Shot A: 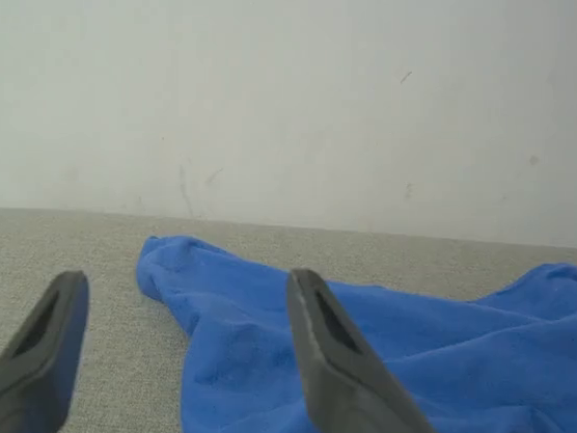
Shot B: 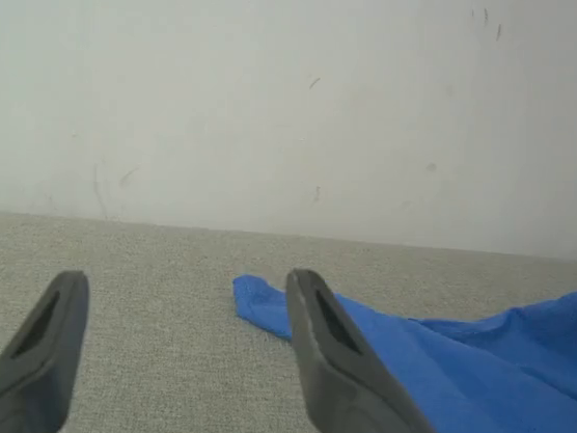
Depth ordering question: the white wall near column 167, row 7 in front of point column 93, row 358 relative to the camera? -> No.
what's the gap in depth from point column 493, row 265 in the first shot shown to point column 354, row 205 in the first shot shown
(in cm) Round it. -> 19 cm.
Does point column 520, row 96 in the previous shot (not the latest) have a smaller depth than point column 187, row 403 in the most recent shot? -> No.
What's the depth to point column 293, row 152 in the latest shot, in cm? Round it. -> 60 cm.
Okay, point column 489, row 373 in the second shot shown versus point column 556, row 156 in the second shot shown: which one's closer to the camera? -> Point column 489, row 373 in the second shot shown.
